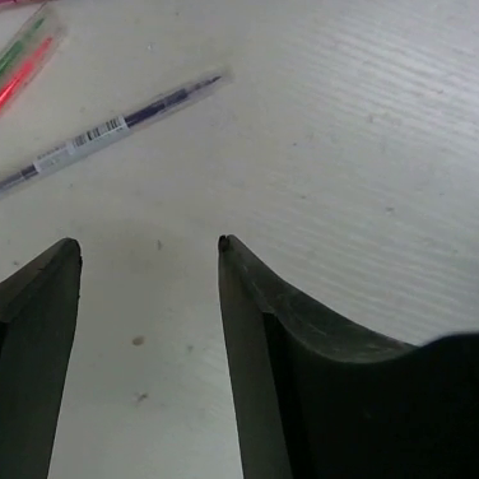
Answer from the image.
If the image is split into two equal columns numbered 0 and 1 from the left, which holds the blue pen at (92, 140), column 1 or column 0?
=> Column 0.
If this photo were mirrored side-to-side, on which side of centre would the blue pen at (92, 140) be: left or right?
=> Right.
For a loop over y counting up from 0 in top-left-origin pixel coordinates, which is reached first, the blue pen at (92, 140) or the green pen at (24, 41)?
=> The green pen.
